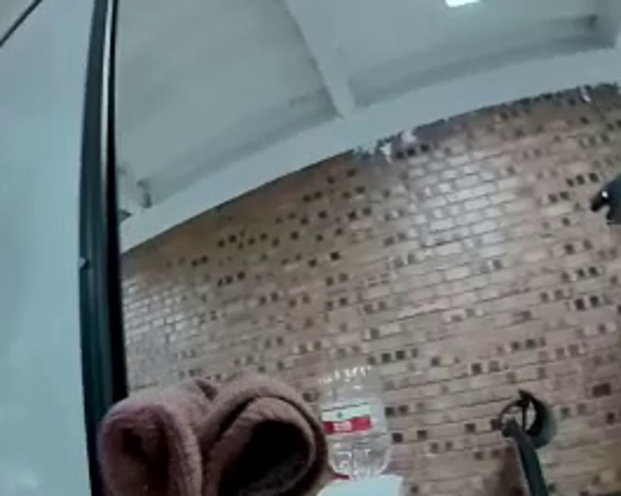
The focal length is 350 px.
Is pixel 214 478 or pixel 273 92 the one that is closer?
pixel 214 478

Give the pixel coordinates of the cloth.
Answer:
(207, 466)

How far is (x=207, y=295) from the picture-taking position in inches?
72.42

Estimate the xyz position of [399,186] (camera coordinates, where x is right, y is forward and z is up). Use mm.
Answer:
(405, 1748, 287)

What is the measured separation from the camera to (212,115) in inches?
78.83

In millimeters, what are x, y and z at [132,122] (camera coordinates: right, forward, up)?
(-897, 1820, 731)

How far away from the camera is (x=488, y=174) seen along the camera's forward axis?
166.8cm

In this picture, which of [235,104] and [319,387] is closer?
[319,387]

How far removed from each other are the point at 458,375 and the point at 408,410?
25.0cm

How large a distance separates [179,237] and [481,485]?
1967 millimetres

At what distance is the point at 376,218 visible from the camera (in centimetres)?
171.9

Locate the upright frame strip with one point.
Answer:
[106, 209]

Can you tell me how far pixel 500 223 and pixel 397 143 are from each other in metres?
0.59

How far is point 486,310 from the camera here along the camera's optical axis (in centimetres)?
148.1

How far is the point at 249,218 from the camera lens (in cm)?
190.9

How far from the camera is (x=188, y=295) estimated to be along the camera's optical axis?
1.87 m

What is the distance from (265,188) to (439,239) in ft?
2.88

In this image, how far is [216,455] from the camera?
0.267 feet

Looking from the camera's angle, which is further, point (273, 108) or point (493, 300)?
point (273, 108)
